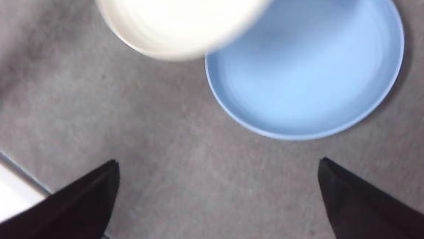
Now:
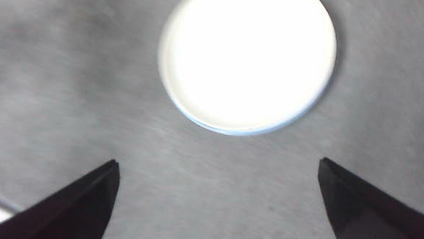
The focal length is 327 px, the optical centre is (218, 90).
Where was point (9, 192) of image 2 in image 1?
[43, 175]
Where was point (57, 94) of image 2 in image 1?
[96, 79]
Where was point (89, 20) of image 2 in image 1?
hidden
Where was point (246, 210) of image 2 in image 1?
[285, 230]
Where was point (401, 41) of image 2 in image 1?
out of view
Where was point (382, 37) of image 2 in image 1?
out of view
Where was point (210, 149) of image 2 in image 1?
[249, 154]
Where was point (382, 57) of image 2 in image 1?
out of view
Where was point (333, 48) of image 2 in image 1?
[405, 52]
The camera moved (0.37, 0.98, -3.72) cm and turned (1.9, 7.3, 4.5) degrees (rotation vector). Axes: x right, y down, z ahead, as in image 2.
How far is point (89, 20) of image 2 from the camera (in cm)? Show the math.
Same point in image 1: hidden, so can't triangulate
Estimated depth ~ 48.5 cm
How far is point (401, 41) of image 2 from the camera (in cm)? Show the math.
Same point in image 1: out of view, so can't triangulate
Estimated depth ~ 36.9 cm
